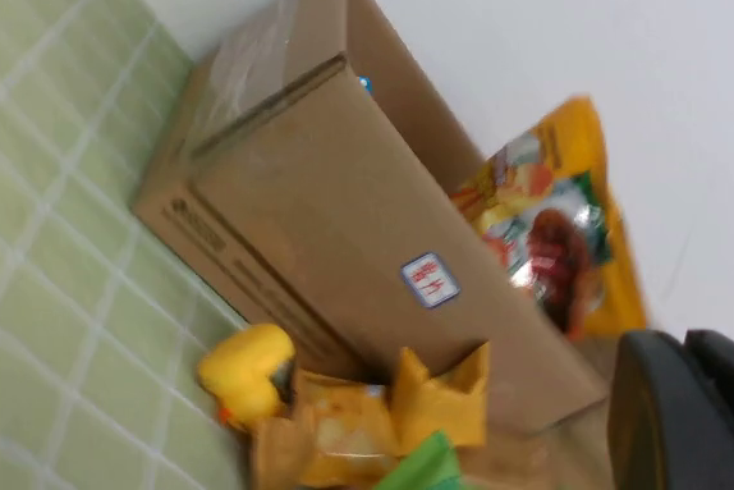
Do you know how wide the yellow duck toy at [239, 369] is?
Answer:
Somewhere near 5.0 centimetres.
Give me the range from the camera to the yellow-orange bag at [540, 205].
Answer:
It's roughly 54.0 centimetres from the lens.
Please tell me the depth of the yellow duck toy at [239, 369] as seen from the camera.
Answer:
Depth: 40.5 centimetres.
